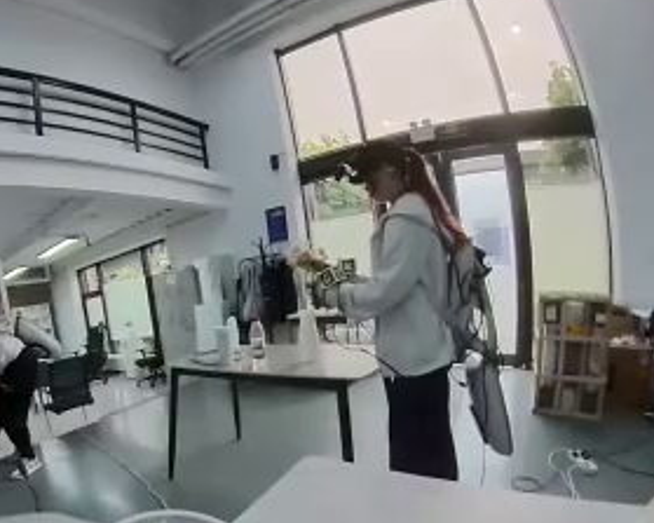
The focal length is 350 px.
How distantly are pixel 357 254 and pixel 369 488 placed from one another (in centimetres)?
432.5

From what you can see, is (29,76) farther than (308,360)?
Yes

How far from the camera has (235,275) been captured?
4.961m

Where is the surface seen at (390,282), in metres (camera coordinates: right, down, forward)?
(0.214, 0.067, 1.280)

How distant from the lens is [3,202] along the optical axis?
120.51 inches

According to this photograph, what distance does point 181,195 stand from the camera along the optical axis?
14.304 ft

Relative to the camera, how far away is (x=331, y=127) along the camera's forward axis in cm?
490.8

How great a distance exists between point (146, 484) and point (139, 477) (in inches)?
5.01

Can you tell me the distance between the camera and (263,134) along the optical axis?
16.350 ft

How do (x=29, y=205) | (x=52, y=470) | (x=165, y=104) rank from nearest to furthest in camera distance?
(x=52, y=470)
(x=29, y=205)
(x=165, y=104)

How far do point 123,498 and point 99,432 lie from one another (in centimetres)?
138.2

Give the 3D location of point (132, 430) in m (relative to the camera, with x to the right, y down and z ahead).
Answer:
(-1.688, 1.471, 2.576)

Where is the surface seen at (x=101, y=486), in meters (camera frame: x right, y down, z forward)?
(-1.338, 1.368, 1.575)

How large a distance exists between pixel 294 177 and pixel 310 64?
5.405 ft

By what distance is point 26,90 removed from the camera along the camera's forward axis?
9.252ft

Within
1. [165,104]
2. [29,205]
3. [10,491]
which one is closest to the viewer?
[10,491]

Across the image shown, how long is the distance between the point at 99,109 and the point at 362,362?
3931 millimetres

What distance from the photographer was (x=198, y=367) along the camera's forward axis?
1655 millimetres

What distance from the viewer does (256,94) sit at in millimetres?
5051

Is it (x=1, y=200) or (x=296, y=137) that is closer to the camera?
(x=1, y=200)

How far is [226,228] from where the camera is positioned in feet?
16.815

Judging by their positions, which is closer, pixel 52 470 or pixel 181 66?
pixel 52 470

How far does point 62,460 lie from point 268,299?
3.087 m
